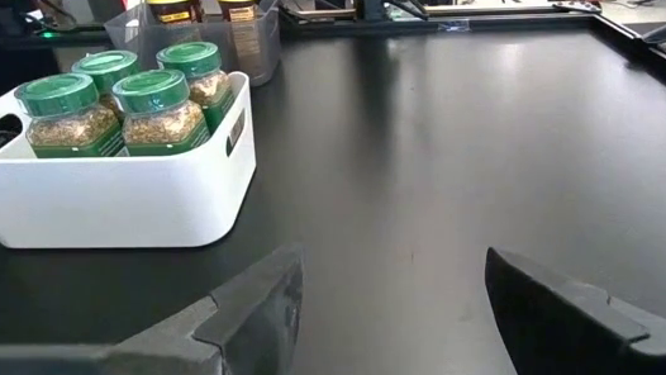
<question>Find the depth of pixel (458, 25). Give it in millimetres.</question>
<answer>698</answer>
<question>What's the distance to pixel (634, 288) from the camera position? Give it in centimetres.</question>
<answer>24.6</answer>
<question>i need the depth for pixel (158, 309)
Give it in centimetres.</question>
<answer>26.3</answer>
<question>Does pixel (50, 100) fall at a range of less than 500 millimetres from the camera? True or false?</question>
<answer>True</answer>
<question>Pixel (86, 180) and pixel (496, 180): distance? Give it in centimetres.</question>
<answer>30.4</answer>
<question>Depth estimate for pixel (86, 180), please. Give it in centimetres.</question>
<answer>26.1</answer>
